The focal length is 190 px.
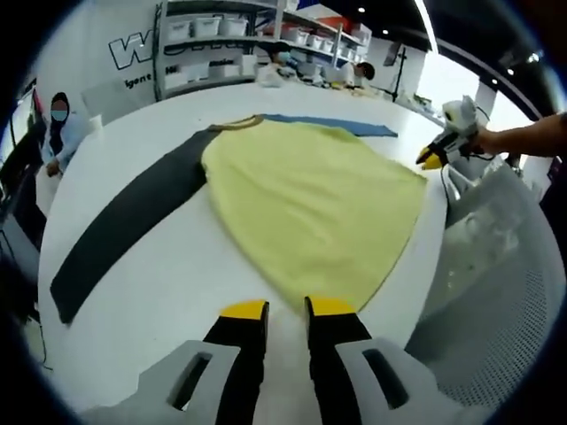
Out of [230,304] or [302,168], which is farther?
[302,168]

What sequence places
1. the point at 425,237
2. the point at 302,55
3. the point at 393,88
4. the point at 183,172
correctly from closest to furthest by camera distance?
the point at 425,237 < the point at 183,172 < the point at 393,88 < the point at 302,55

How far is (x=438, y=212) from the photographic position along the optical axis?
0.840 feet

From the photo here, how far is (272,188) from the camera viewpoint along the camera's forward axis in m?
0.245

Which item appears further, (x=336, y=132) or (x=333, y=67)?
(x=333, y=67)

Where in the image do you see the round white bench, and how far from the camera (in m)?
(142, 300), 0.123 m

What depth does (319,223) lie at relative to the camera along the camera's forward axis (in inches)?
8.28

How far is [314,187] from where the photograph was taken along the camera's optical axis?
0.839 ft

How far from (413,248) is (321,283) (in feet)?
0.451

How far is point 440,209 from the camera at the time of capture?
26.5 cm

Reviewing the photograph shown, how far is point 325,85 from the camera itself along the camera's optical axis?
109.4 centimetres

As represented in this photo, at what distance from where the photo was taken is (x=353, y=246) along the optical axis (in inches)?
7.58

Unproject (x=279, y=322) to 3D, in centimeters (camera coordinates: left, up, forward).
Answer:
(0.6, -9.0, 13.5)

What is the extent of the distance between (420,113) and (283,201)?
136.61 inches

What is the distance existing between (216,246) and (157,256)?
69 mm

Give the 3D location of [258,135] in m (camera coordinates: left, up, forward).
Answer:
(0.058, 0.154, 0.356)

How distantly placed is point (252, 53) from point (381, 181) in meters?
3.152

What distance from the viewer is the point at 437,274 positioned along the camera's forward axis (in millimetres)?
170

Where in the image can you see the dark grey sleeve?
[124, 225]
